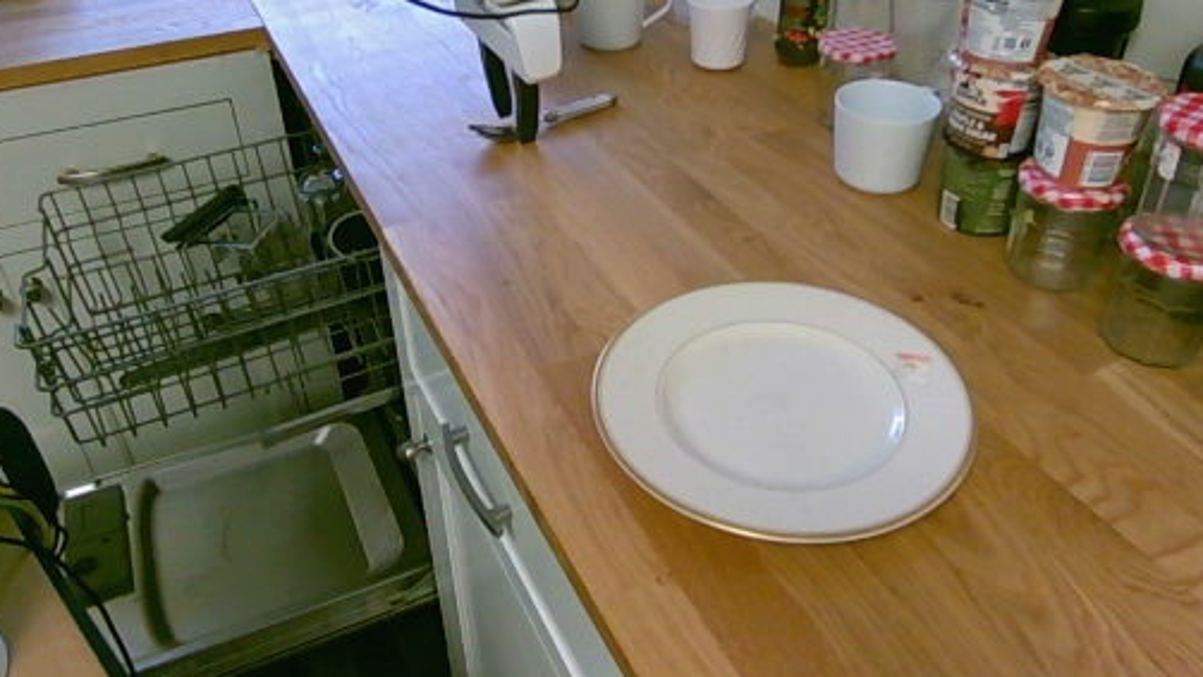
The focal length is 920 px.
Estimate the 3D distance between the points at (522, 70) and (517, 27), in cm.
4.3
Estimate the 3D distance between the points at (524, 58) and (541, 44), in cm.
2.1
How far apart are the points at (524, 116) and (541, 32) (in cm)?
11.6
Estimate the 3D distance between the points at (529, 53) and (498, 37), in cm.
6.8
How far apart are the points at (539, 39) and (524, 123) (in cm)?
11.9
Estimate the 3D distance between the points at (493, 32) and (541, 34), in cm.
8.4
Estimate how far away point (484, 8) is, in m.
0.93
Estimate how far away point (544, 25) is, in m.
0.85
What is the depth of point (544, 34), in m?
0.85
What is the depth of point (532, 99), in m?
0.93
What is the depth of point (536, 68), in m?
0.86
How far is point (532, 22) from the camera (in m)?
0.84
